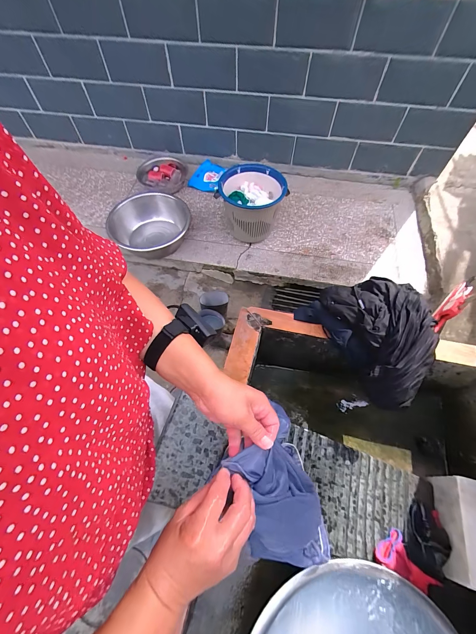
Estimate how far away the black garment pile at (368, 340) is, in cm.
62.6
